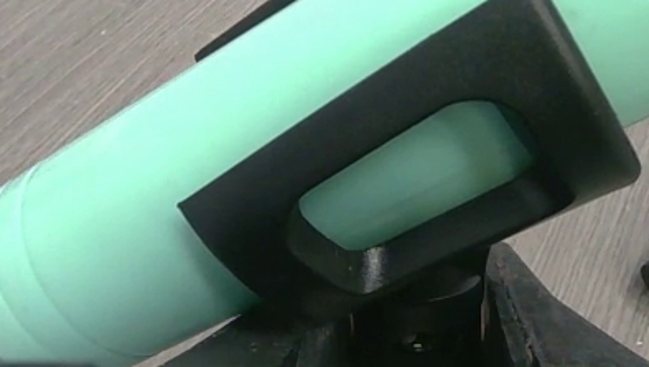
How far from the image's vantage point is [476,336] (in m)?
0.11

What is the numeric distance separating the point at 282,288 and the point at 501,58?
36 millimetres

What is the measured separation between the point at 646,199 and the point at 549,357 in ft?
0.94

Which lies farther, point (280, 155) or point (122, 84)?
point (122, 84)

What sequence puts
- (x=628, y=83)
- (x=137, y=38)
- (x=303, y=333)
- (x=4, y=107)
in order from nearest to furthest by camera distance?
(x=628, y=83)
(x=303, y=333)
(x=4, y=107)
(x=137, y=38)

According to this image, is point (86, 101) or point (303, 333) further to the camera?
point (86, 101)

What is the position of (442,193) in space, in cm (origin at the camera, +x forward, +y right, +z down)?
(7.7, 1.3, 0.1)

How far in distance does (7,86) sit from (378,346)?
31.8 centimetres

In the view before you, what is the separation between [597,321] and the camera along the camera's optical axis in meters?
0.29

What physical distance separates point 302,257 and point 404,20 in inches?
1.09

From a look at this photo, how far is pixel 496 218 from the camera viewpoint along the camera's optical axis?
76mm

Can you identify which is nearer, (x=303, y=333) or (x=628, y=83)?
(x=628, y=83)

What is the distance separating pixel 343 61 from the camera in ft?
0.25

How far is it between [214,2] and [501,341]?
13.91 inches

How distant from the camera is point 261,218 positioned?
0.08m

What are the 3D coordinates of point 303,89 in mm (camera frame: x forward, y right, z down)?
(77, -2, -10)

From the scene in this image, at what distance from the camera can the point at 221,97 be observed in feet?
0.27

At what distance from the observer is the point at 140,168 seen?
8.6cm

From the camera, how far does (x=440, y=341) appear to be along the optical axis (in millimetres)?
105

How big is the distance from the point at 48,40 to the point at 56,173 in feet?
1.07

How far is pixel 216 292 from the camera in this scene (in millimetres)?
89

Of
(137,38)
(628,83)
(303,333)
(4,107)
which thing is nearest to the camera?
(628,83)

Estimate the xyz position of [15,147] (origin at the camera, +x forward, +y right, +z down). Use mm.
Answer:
(350, -140, -17)
